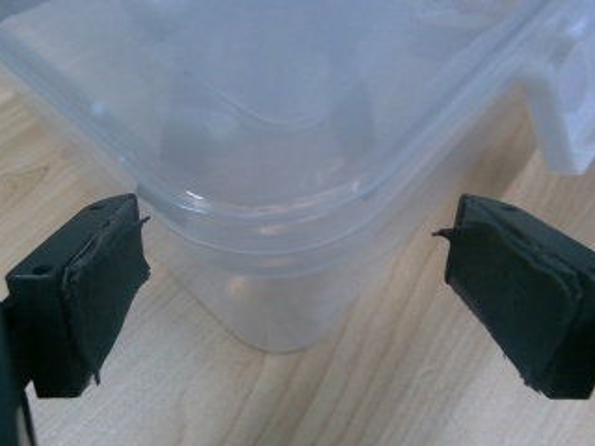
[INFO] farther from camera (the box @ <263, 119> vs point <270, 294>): the box @ <263, 119>
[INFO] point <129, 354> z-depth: 170mm
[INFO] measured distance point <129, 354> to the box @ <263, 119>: 153mm
